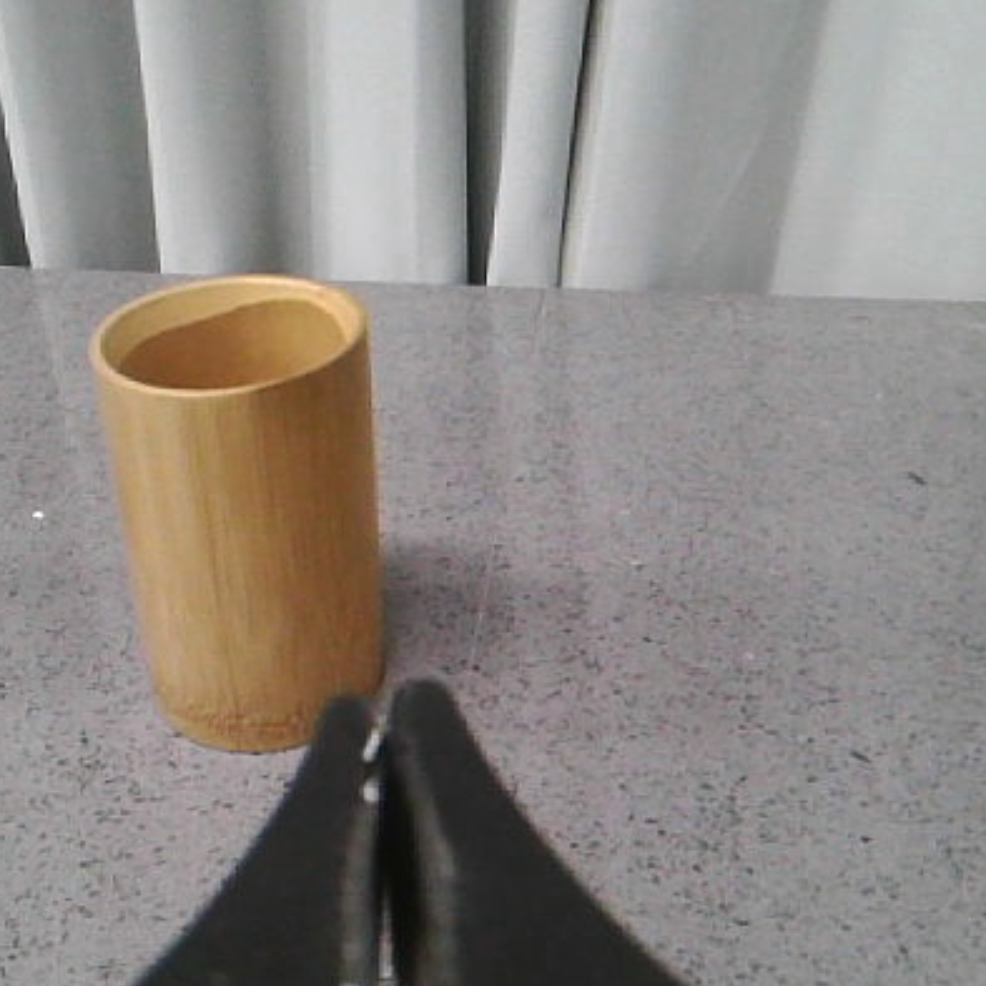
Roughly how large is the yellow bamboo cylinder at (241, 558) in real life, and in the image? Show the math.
Physical span ≈ 14.6 cm
Opposite edges: (225, 280), (252, 748)
Span in pixels = √((252 - 225)² + (748 - 280)²) = 469 px
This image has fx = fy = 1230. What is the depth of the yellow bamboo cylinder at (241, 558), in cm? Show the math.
Distance from the camera = focal length × physical span / span in pixels = 1230 × 14.6 / 469 = 38.3 cm
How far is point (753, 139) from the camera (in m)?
0.673
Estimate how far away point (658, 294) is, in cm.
68.5
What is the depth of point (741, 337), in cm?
63.4
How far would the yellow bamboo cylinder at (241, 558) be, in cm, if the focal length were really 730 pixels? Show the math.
Distance from the camera = focal length × physical span / span in pixels = 730 × 14.6 / 469 = 22.7 cm
